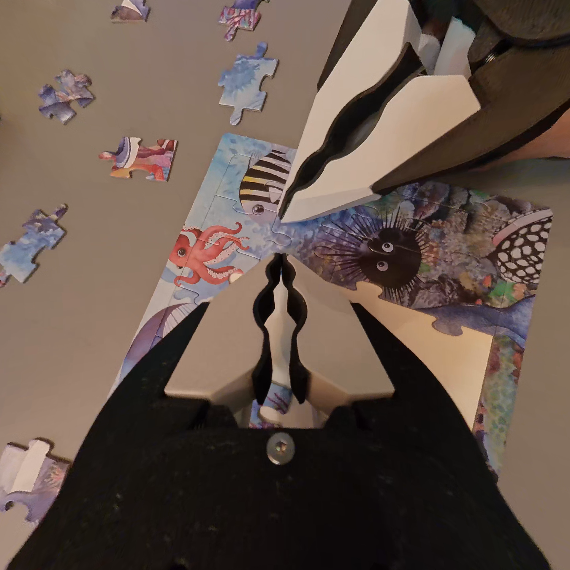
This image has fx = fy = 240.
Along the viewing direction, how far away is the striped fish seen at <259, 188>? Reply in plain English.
It's about 166 millimeters away.
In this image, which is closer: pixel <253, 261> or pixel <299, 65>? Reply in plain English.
Pixel <253, 261> is nearer.
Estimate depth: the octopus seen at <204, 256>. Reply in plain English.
I'd estimate 161 millimeters.
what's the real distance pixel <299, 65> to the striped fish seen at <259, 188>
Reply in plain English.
Straight line: 106 millimeters.
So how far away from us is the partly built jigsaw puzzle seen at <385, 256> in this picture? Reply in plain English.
Looks like 147 millimeters.
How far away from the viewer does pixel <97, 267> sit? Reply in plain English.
It's about 169 millimeters away.
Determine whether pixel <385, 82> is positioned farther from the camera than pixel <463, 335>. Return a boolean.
false
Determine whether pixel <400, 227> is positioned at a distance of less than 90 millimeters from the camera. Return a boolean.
false
